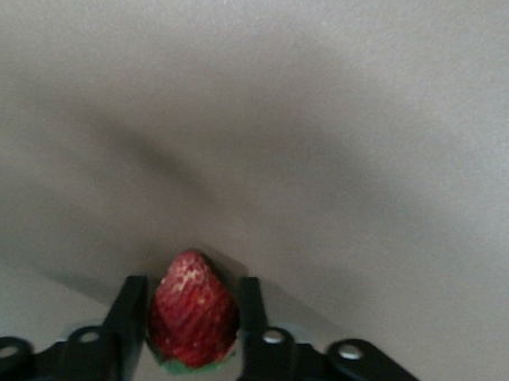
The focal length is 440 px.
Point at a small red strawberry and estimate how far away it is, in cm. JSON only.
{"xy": [190, 321], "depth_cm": 13.7}
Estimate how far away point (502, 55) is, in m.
0.136
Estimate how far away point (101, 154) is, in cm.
14.6
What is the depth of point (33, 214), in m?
0.153
